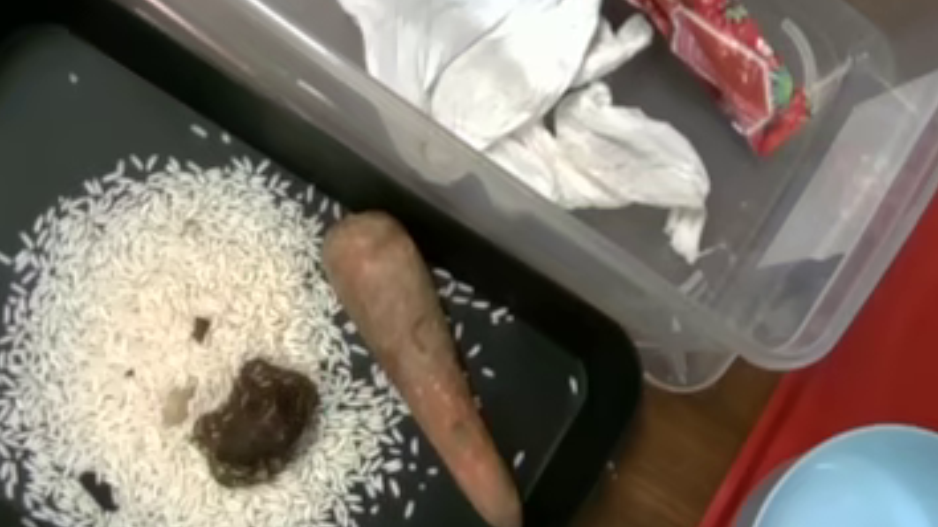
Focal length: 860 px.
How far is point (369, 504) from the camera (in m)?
0.312
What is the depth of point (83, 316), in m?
0.297
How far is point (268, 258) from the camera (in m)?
0.314
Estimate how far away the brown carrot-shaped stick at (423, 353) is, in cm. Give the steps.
True size ≈ 12.6 cm
Edge pixels: (345, 217), (521, 525)
Size in the image = √((521 - 345)² + (525 - 217)²) = 355 px
Depth = focal length × true size / size in the image = 860 × 12.6 / 355 = 30.5 cm
